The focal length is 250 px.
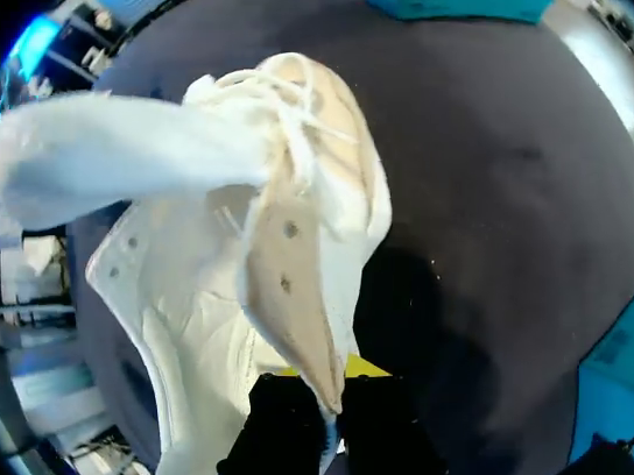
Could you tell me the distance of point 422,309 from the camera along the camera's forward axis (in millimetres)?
154

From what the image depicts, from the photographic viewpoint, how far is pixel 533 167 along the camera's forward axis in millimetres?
144

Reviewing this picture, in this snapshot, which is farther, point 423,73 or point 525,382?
point 423,73

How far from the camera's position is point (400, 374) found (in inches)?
5.96

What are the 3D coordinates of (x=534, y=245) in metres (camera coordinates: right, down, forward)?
(0.171, 0.001, 0.138)

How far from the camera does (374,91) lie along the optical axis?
0.599ft

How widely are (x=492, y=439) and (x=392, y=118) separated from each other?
0.980ft

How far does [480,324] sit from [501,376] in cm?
5.5

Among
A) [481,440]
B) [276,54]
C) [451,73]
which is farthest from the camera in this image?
[276,54]

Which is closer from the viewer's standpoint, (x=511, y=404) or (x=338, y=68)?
(x=511, y=404)

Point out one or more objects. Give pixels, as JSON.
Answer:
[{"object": "shoe", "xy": [238, 267]}]

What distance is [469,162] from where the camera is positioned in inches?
6.23

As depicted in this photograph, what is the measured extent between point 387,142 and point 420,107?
0.048m

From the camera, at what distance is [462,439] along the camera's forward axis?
127 mm

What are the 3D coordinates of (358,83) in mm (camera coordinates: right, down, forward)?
(34, -140, 187)

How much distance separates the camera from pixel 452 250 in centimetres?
15.4

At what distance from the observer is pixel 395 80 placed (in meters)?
0.180

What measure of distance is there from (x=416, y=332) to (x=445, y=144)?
0.145 metres
